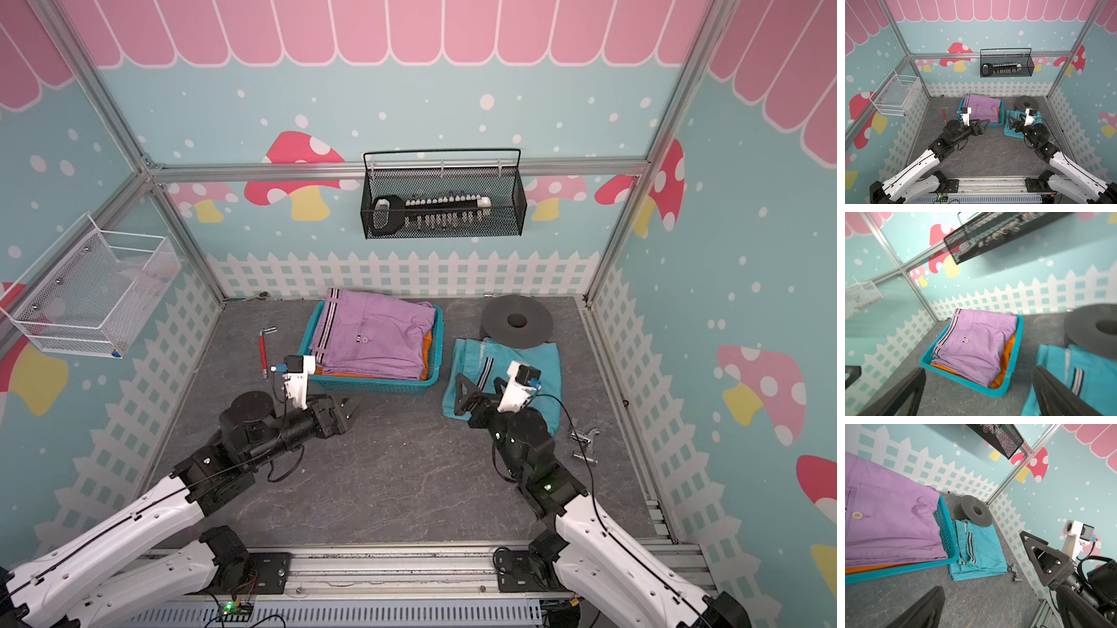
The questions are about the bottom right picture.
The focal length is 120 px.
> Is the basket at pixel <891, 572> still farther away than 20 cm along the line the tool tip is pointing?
no
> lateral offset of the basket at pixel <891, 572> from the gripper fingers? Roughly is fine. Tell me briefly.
Approximately 20 cm left.
